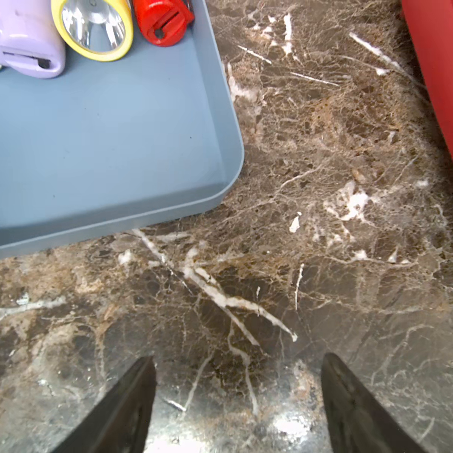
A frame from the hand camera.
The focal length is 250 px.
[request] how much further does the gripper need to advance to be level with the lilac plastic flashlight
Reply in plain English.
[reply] Something like 11.5 cm.
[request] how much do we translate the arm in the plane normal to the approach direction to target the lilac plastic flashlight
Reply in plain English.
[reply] Slide 12.6 cm left and 11.0 cm up.
